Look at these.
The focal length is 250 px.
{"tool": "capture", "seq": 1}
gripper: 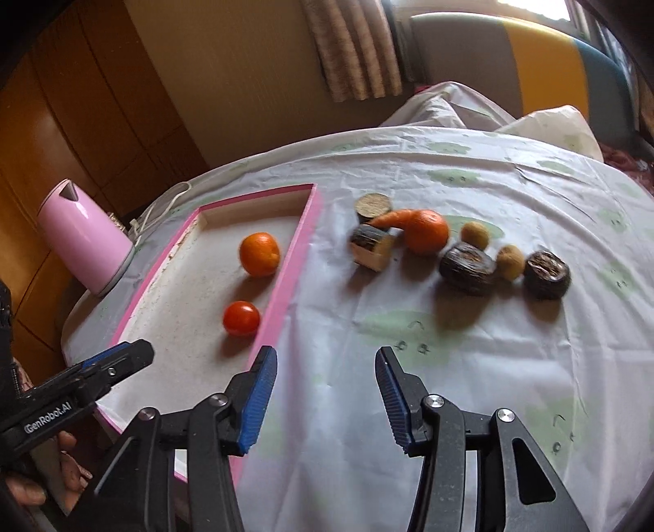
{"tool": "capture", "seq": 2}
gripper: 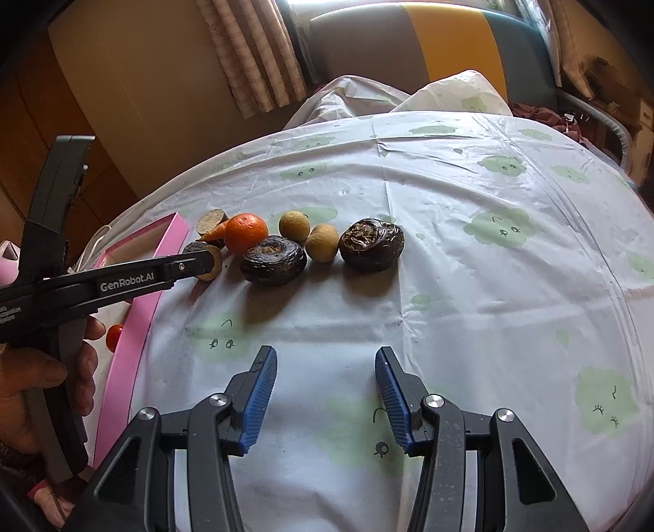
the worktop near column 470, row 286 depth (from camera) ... 138 millimeters
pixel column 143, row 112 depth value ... 891 millimeters
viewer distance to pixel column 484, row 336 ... 117 millimeters
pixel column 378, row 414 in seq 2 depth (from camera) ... 110 millimeters
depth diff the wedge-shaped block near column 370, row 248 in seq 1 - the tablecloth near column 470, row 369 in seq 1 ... 52 millimeters
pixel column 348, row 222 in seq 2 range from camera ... 205 millimeters
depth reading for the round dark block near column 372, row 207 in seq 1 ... 219 millimeters
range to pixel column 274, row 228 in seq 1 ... 276 millimeters
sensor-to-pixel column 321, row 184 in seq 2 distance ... 255 millimeters
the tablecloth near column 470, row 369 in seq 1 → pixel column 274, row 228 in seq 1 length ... 237 millimeters
